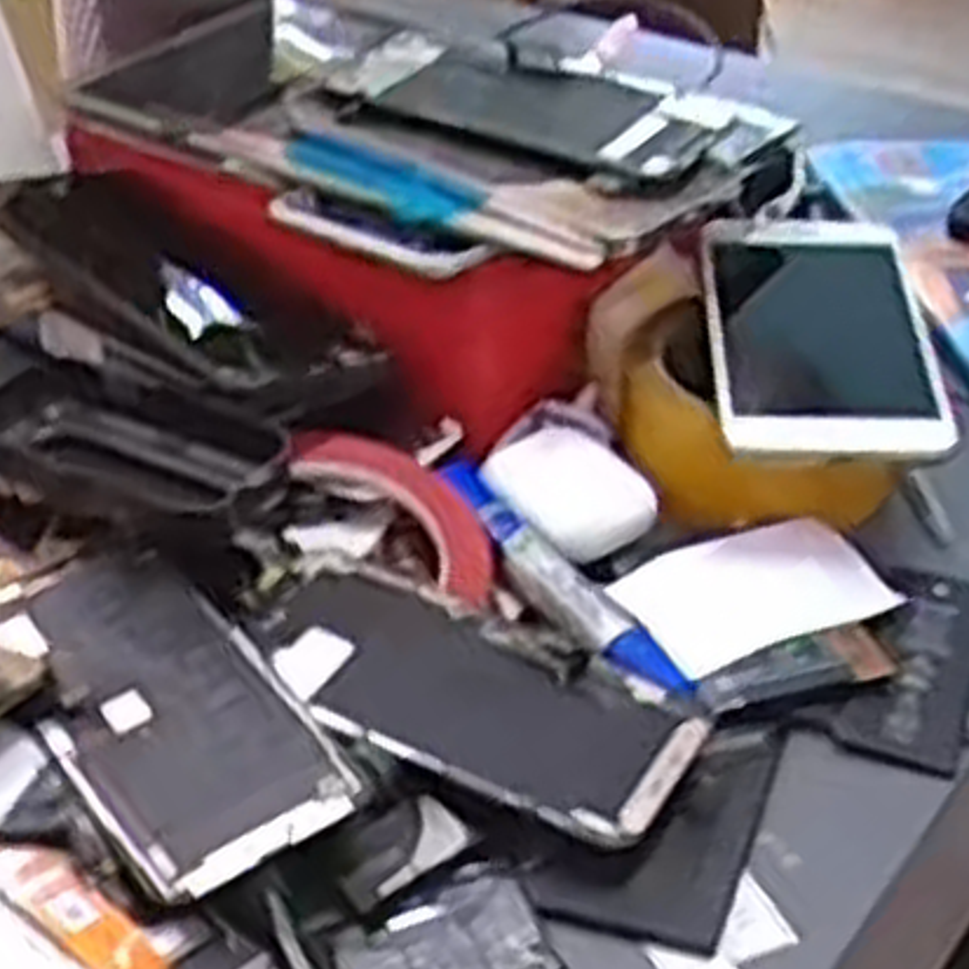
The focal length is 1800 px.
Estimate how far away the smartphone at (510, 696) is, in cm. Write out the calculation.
Edges: (267, 611), (671, 800)
Real size across the view ~ 13.1 cm
Size in the image = sqrt((671 - 267)**2 + (800 - 611)**2) = 446 px
Distance from the camera = focal length * real size / size in the image = 1800 * 13.1 / 446 = 52.9 cm
